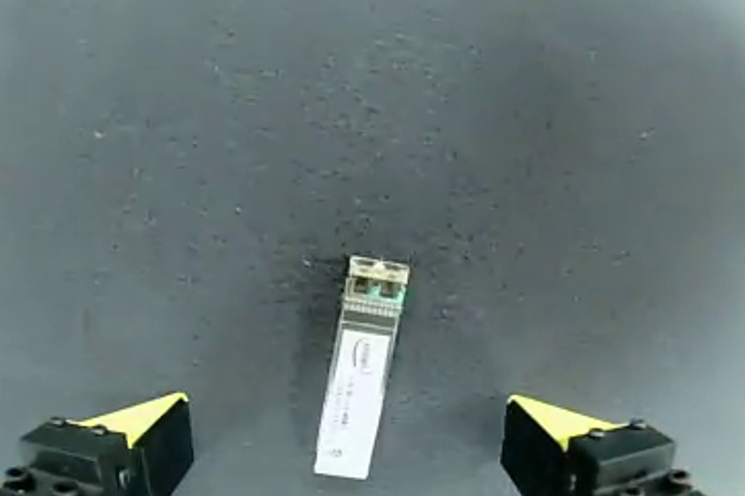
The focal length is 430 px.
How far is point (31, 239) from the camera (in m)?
0.10
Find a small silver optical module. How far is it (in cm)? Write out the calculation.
Pixel: (377, 285)
Endpoints: (332, 364), (385, 373)
Span in pixels = sqrt((385 - 332)**2 + (373 - 364)**2) = 54 px
Real span ~ 1.2 cm
Depth = focal length * real span / span in pixels = 430 * 1.2 / 54 = 9.6 cm
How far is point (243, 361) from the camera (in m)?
0.10
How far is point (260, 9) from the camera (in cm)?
10.8
